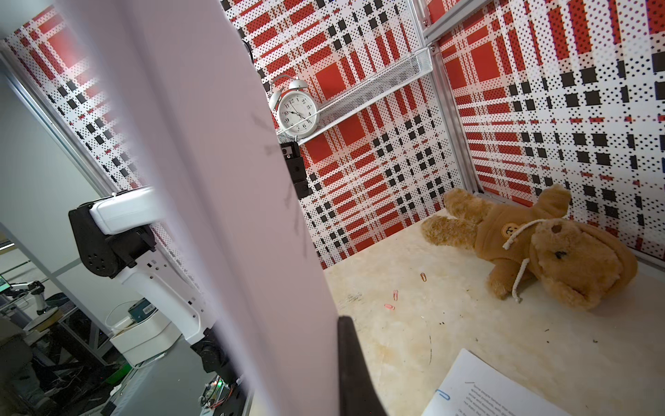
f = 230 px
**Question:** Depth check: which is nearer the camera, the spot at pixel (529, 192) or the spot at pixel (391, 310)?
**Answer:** Going with the spot at pixel (391, 310).

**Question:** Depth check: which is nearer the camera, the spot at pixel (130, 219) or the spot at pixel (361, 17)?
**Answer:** Going with the spot at pixel (130, 219).

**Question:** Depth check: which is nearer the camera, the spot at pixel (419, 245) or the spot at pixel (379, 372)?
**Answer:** Going with the spot at pixel (379, 372).

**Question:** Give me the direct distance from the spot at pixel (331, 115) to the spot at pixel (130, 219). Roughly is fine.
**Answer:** Roughly 0.50 m in a straight line.

